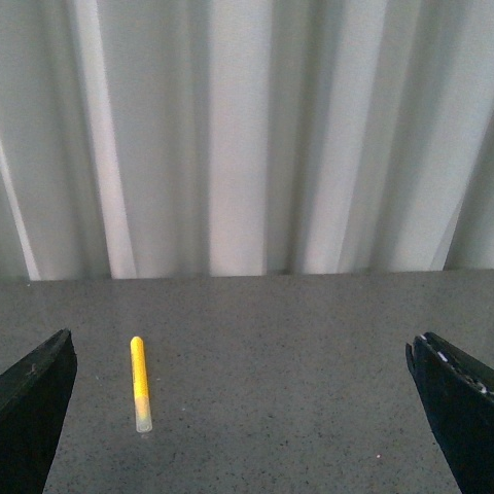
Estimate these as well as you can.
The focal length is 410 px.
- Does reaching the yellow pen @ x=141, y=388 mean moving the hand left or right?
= left
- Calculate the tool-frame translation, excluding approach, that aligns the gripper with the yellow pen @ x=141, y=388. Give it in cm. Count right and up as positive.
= (-7.5, -28.5)
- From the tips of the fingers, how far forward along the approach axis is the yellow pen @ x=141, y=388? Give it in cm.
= 23.8
